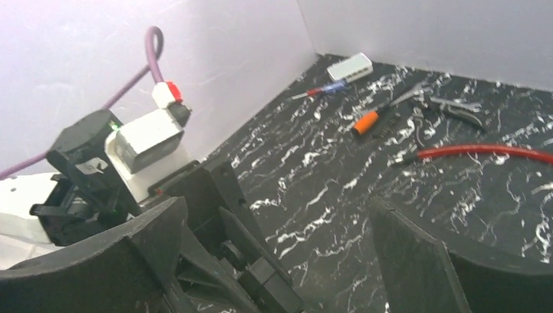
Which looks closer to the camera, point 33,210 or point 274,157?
point 33,210

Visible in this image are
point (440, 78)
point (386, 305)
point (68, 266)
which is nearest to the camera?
point (68, 266)

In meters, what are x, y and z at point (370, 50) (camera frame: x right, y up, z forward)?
(0.248, 0.279, 0.867)

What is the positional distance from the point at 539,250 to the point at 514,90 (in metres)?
0.343

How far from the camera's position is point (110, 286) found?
8.9cm

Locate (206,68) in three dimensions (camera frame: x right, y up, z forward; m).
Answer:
(-0.177, 0.220, 0.835)

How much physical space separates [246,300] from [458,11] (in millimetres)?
659

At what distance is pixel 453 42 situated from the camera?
0.678 m

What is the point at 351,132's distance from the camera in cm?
71.2

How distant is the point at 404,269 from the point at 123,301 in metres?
0.087

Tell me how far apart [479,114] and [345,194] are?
29.8 cm

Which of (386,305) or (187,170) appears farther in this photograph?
(386,305)

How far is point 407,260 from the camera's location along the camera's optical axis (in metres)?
0.104

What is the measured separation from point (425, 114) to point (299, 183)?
0.291 meters

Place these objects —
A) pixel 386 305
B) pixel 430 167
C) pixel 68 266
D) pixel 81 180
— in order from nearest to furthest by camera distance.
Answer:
pixel 68 266
pixel 81 180
pixel 386 305
pixel 430 167

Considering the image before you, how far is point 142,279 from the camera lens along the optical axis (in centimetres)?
10.7

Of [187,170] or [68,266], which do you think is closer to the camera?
[68,266]

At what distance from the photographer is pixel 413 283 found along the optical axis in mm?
99

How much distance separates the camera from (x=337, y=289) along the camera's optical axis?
1.597 feet

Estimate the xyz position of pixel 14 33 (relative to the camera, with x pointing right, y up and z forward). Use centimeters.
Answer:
(-46.2, 21.7, 58.8)

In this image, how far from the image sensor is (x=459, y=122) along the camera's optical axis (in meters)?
0.619

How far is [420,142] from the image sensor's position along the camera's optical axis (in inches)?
24.33

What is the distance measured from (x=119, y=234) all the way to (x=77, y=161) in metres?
0.228
